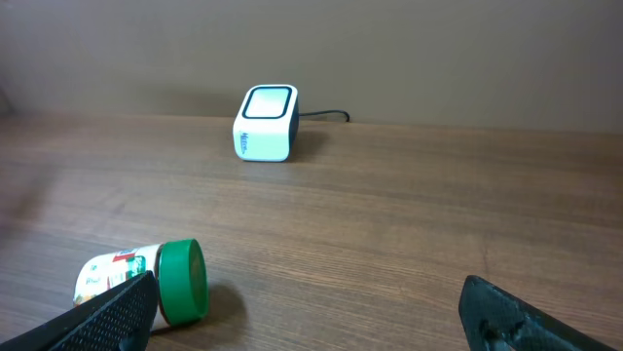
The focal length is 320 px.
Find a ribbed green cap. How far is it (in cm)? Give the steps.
Position in the image: (182, 278)
Edges: (178, 241), (188, 321)
Size in the image = sqrt((188 - 178)^2 + (321 - 241)^2) = 81 px
Physical size ≈ 6.2 cm
Distance from the camera = focal length * physical size / size in the image = 320 * 6.2 / 81 = 24.5 cm
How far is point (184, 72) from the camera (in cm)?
64.7
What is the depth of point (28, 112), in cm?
81.8
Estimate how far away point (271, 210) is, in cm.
39.1
